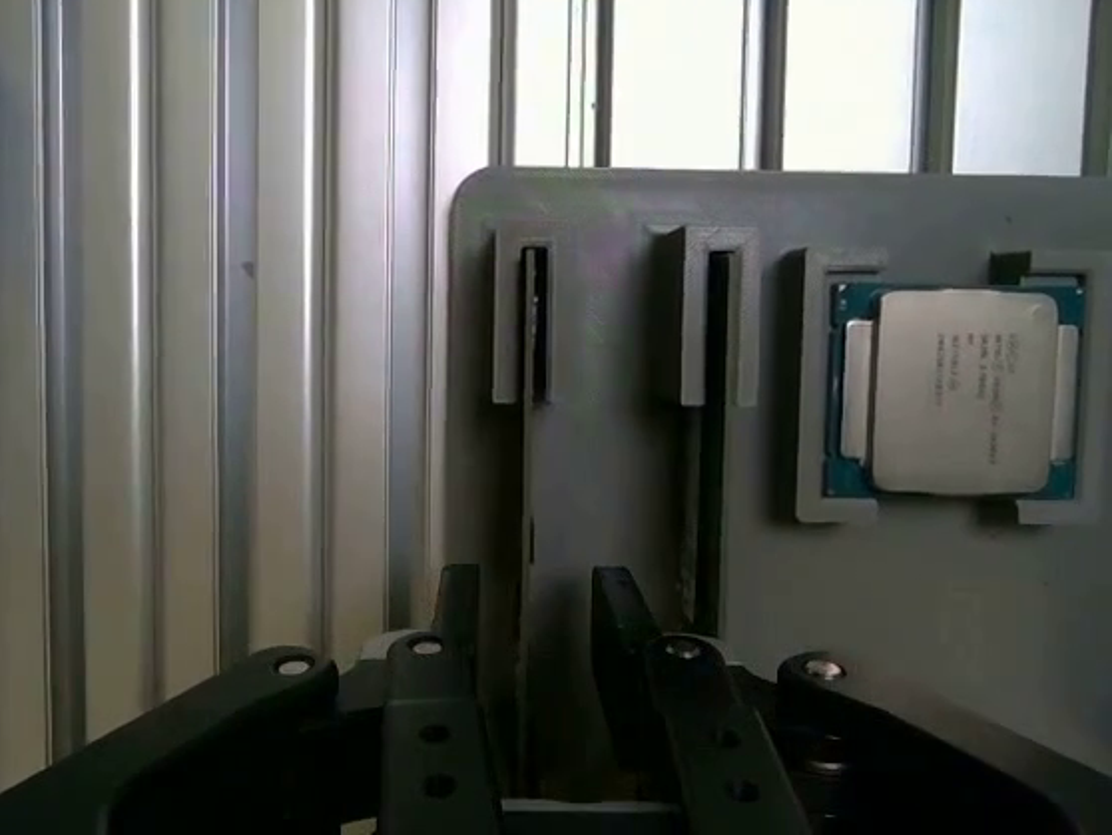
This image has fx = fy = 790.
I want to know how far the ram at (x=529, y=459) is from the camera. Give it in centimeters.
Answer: Roughly 15 centimeters.
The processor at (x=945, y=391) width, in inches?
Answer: Roughly 2 inches.
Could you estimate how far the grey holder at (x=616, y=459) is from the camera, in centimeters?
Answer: Roughly 18 centimeters.
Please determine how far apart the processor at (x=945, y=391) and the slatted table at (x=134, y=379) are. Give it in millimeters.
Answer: Roughly 178 millimeters.
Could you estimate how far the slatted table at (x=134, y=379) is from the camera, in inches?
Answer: Roughly 7 inches.
